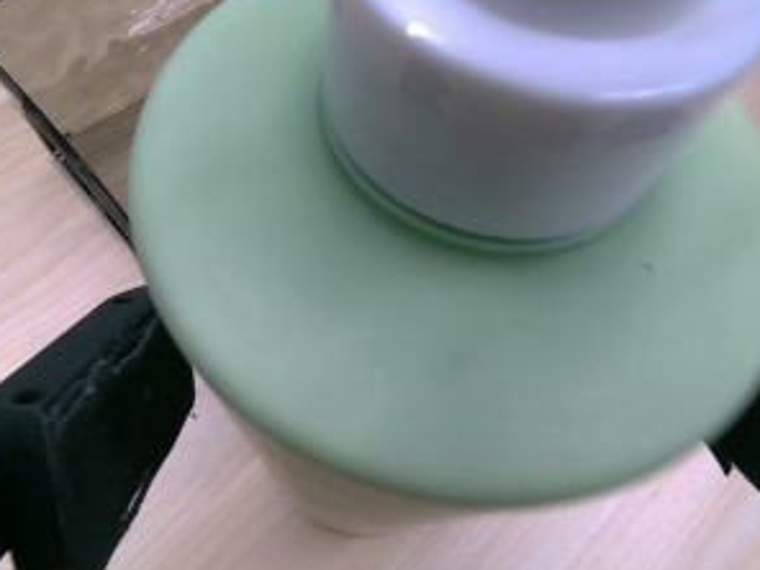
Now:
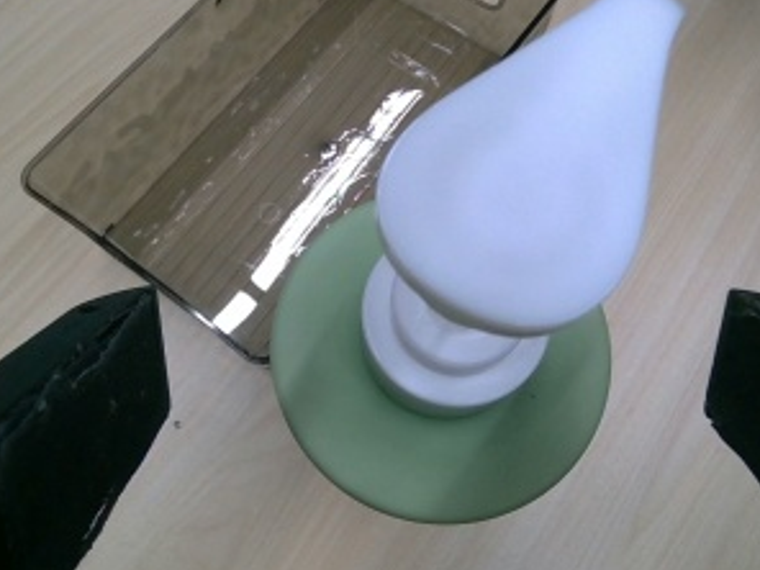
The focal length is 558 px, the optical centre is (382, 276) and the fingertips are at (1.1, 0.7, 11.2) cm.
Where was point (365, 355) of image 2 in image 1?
[322, 119]
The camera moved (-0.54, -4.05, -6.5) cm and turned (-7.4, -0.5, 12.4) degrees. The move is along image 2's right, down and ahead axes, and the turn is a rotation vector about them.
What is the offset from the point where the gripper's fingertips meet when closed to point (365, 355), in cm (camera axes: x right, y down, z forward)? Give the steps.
Match in image 1: (322, 119)
Lens distortion: small
Without the rotation = (322, 119) rotated by (7.4, 0.5, -12.4) degrees = (283, 56)
Parallax in y = 56 − 355 = -299 px
Pixels from centre = 56 − 276 = -220 px
Depth = (focal length × move down − pixels from centre × move ahead) ÷ parallax = (558 × (-4.05) − (-220) × (-6.5)) ÷ (-299) = (-2259.9 − 1430) ÷ (-299) = -3689.9 ÷ (-299) = 12.3 cm
Right of the camera = (x − centre x) × depth ÷ focal length = (365 − 382) × 12.3 ÷ 558 = -0.4 cm
Down from the camera = (y − centre y) × depth ÷ focal length = (355 − 276) × 12.3 ÷ 558 = 1.7 cm
Offset = (right, down, depth) − fingertips = (-0.4, 1.7, 12.3) − (1.1, 0.7, 11.2) = (-1.5, 1.0, 1.1) cm
If I closed now, would that point be between the fingertips? maybe
